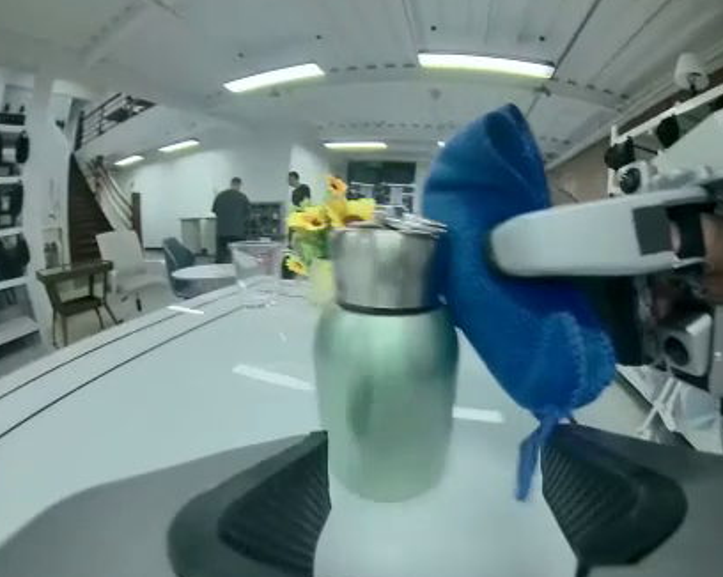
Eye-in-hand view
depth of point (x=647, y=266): 0.08 m
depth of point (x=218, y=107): 3.58 m
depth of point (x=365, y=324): 0.11 m
